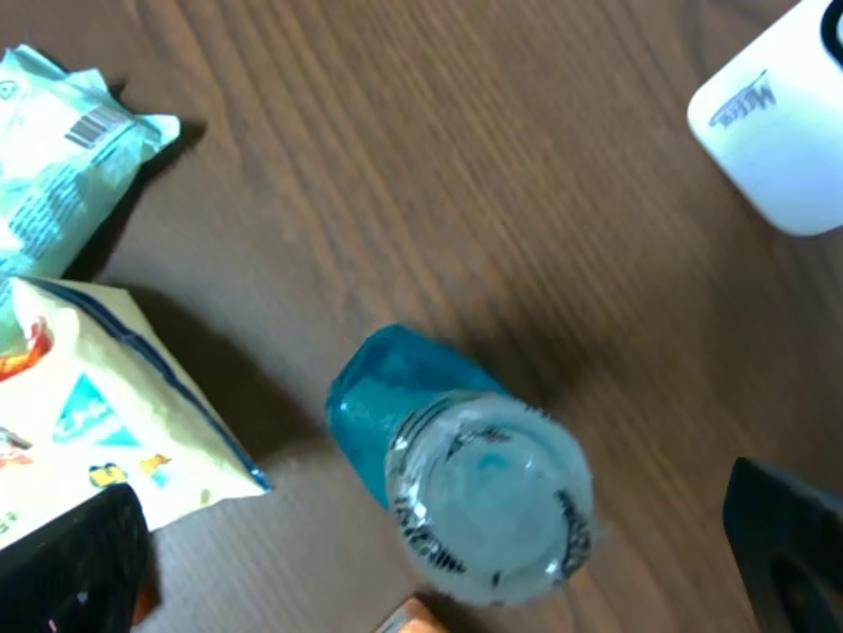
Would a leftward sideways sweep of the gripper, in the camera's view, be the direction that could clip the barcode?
yes
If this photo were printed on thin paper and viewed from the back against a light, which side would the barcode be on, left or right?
right
